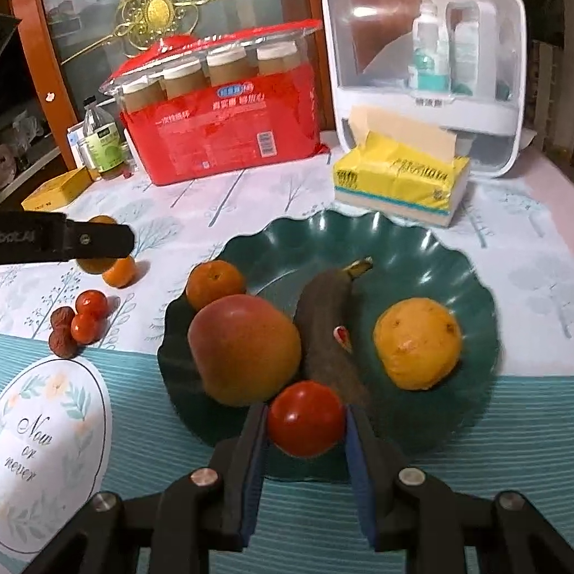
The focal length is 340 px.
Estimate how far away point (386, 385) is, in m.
0.20
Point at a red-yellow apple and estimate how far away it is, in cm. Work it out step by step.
Pixel: (244, 350)
Edge pixels: (194, 364), (298, 331)
Size in pixels = sqrt((298 - 194)**2 + (364 - 331)**2) = 109 px
True size ~ 6.1 cm
Distance from the camera = focal length * true size / size in pixels = 340 * 6.1 / 109 = 19.0 cm
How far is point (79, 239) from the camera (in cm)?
12.8
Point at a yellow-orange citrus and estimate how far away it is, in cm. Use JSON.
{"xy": [417, 344], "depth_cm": 17.4}
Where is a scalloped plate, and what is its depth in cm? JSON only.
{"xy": [416, 243], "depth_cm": 27.1}
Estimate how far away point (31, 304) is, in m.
0.34
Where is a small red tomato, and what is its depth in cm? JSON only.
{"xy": [306, 418], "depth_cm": 10.7}
